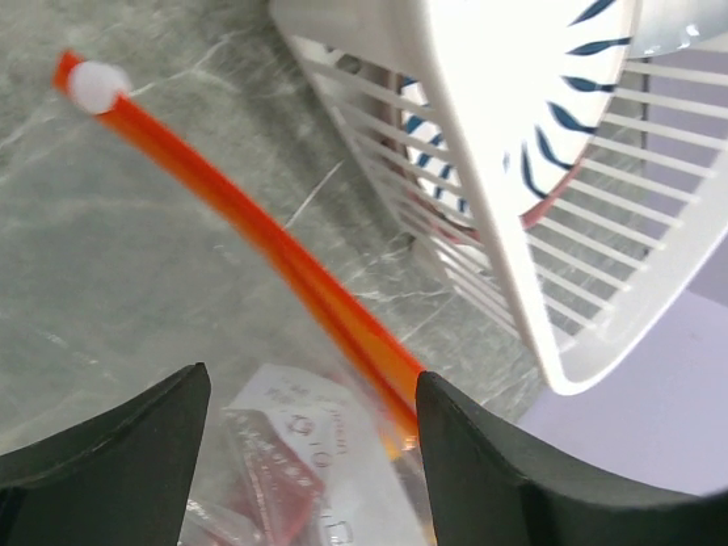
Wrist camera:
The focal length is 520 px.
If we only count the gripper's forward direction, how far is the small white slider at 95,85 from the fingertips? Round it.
Estimated 14 cm.
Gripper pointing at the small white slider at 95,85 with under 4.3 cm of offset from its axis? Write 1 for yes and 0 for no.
0
